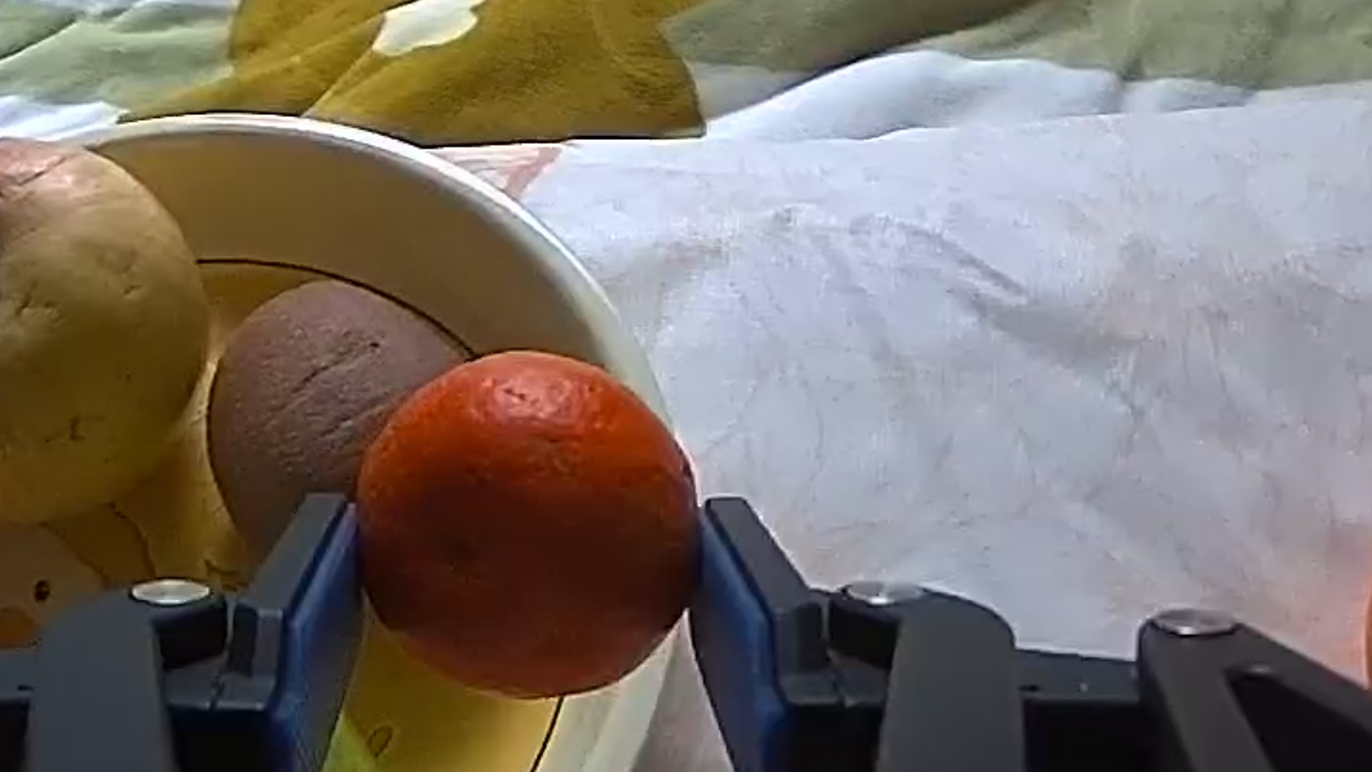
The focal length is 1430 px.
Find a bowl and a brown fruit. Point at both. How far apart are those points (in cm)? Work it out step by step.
Bowl: at (499, 241), depth: about 26.7 cm
Brown fruit: at (318, 404), depth: about 23.8 cm
Difference across the image: about 4.0 cm
Depth difference = 26.7 - 23.8 = 2.9 cm
Straight-line distance = sqrt(difference across the image^2 + depth difference^2) = sqrt(4.0^2 + 2.9^2) = 4.9 cm
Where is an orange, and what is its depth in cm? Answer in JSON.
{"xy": [528, 524], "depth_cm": 12.6}
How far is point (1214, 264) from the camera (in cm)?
27.9
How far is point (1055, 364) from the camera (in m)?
0.269
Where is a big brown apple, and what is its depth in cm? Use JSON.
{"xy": [16, 327], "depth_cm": 23.0}
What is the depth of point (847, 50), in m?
0.594
